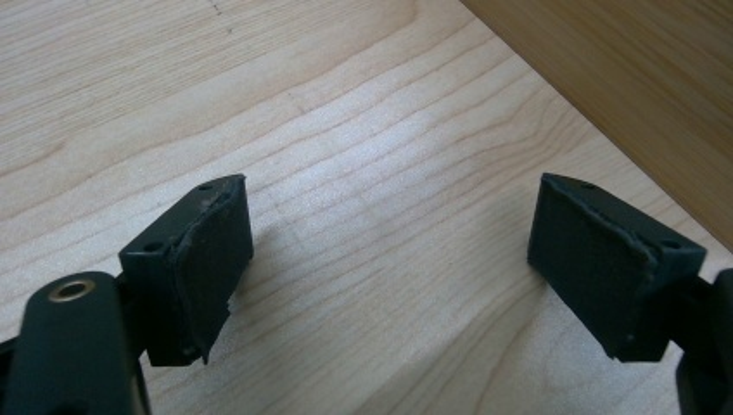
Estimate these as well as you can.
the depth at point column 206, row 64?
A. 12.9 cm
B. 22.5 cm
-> A
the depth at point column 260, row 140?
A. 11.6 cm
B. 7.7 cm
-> A
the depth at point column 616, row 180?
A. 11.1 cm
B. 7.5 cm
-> A
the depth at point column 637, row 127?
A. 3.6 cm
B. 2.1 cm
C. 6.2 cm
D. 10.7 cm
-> D
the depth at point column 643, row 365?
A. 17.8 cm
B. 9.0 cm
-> B
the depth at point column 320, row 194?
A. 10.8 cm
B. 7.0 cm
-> A
